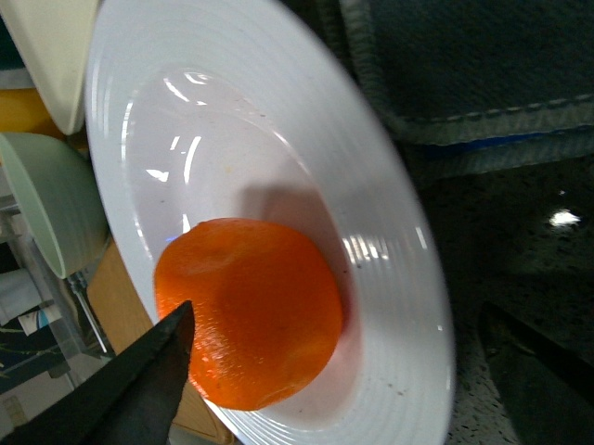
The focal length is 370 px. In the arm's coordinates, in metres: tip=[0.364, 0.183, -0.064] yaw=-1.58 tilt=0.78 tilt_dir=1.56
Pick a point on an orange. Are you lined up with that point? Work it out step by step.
Orange: pixel (258, 283)
Going straight down, the gripper lands at: (341, 298)
Offset right in the picture ~ -0.025 m
Offset up in the picture ~ -0.004 m
Picture right, in the arm's axes = (cos(yaw), sin(yaw)) = (cos(-1.58), sin(-1.58)) = (-0.009, -1.000)
Picture up, in the arm's axes = (-sin(yaw), cos(yaw)) = (1.000, -0.009)
Move = offset right * picture right + offset up * picture up = -0.025 * (-0.009, -1.000) + (-0.004) * (1.000, -0.009) = (-0.004, 0.025) m
Goal = tip + move = (0.364, 0.183) + (-0.004, 0.025) = (0.360, 0.208) m
Distance to move = sqrt((-0.004)**2 + 0.025**2) = 0.025 m
Lined up (within 0.02 m)? 0.025 >= 0.02, so no
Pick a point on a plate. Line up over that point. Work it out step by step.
Plate: pixel (224, 113)
Going straight down, the gripper lands at: (341, 298)
Offset right in the picture ~ -0.083 m
Offset up in the picture ~ 0.033 m
Picture right, in the arm's axes = (cos(yaw), sin(yaw)) = (cos(-1.58), sin(-1.58)) = (-0.009, -1.000)
Picture up, in the arm's axes = (-sin(yaw), cos(yaw)) = (1.000, -0.009)
Move = offset right * picture right + offset up * picture up = -0.083 * (-0.009, -1.000) + 0.033 * (1.000, -0.009) = (0.034, 0.083) m
Goal = tip + move = (0.364, 0.183) + (0.034, 0.083) = (0.398, 0.266) m
Distance to move = sqrt(0.034**2 + 0.083**2) = 0.090 m
Lined up before the move (within 0.02 m)? 0.090 >= 0.02, so no
